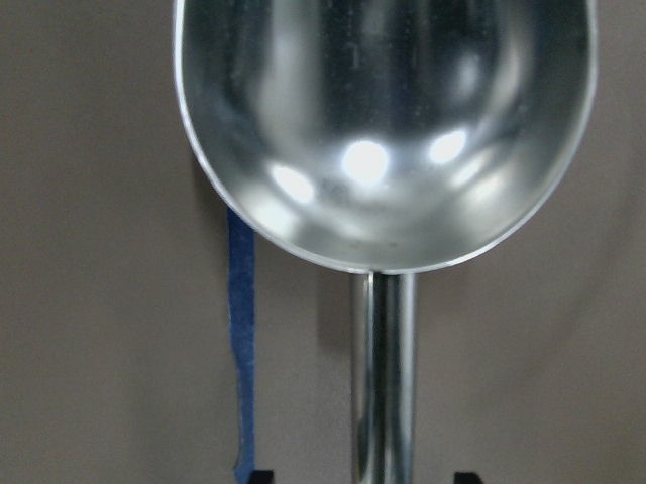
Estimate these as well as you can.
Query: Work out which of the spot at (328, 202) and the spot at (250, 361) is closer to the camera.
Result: spot at (328, 202)
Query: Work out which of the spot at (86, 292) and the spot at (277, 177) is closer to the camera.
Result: spot at (277, 177)
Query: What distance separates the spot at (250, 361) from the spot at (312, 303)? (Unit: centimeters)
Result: 3.5
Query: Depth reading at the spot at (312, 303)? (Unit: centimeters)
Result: 17.5
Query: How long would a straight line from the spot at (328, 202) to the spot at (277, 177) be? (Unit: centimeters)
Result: 1.5
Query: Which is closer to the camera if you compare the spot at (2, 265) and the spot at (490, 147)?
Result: spot at (490, 147)
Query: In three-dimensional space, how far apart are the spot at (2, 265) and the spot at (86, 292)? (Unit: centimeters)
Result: 2.9
